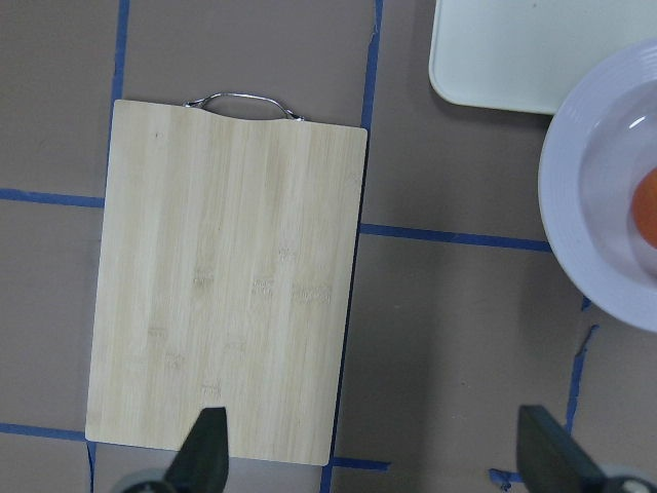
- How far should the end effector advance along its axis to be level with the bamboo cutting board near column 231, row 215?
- ~30 cm.
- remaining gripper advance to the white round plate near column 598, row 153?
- ~26 cm.
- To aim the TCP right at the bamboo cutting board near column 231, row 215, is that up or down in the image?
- Up.
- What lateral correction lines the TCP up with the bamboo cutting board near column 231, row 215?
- Left: 11 cm.
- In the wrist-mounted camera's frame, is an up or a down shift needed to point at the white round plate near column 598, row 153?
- Up.
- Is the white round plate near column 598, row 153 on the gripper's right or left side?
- Right.
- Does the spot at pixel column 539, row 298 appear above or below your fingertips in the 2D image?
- Above.
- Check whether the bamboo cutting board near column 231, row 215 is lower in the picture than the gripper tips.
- No.
